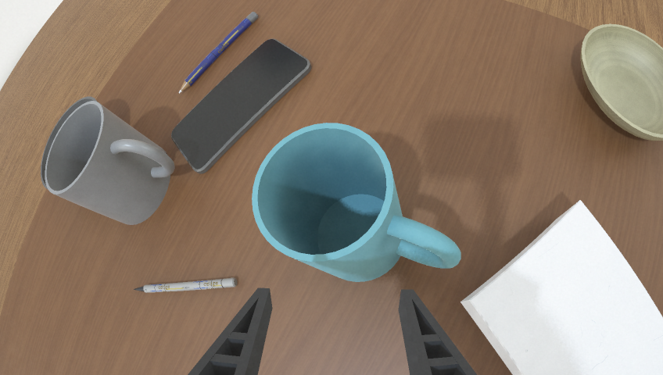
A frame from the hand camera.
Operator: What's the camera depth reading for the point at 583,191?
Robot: 21 centimeters
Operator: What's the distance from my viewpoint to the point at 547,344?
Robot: 15 centimeters
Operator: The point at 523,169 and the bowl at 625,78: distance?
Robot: 15 centimeters
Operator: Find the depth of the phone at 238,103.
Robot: 31 centimeters
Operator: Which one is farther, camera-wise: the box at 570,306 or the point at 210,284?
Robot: the point at 210,284
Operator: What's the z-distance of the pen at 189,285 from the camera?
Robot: 25 centimeters
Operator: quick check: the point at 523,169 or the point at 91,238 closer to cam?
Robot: the point at 523,169
